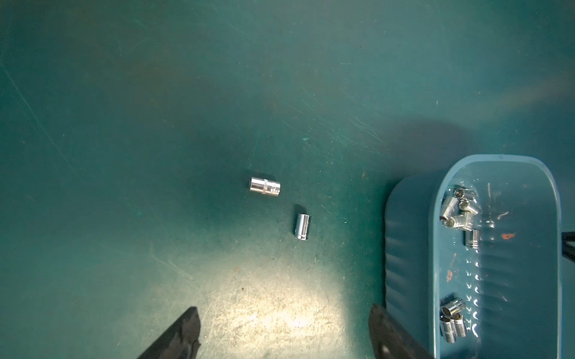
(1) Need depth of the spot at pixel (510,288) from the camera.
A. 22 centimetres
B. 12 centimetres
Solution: A. 22 centimetres
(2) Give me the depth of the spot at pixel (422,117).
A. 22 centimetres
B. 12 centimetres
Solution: A. 22 centimetres
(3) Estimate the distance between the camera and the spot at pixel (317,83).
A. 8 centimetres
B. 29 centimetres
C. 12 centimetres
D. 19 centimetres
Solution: D. 19 centimetres
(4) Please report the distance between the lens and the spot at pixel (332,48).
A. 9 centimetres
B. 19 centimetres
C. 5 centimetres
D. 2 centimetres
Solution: B. 19 centimetres
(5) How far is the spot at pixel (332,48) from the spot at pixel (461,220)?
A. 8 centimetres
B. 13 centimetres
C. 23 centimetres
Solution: C. 23 centimetres
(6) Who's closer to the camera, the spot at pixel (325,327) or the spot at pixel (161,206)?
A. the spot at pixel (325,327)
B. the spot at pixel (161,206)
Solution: B. the spot at pixel (161,206)
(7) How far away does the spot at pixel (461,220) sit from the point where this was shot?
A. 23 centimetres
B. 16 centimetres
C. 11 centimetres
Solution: A. 23 centimetres
